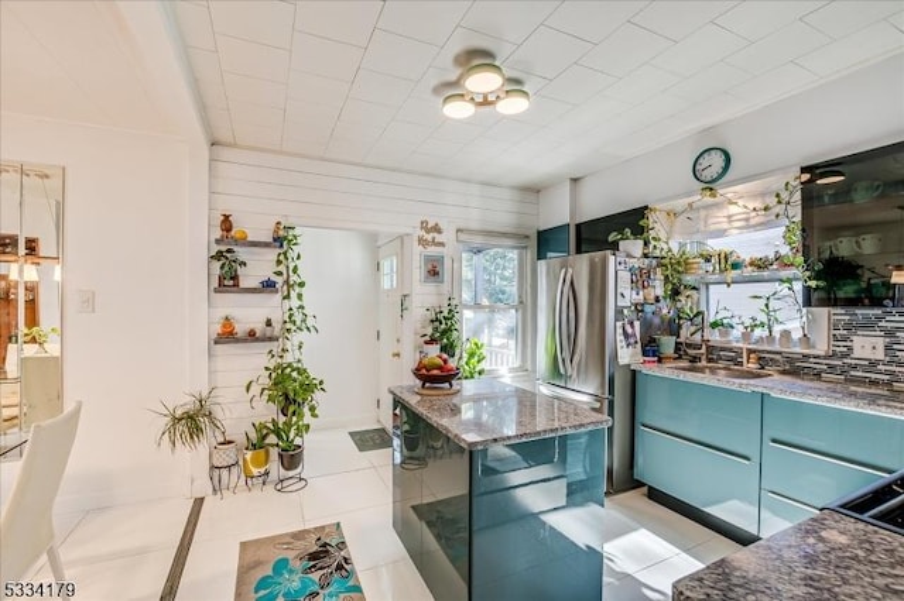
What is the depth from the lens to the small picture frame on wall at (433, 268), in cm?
412.7
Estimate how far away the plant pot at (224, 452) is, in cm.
314.5
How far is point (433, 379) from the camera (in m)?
2.377
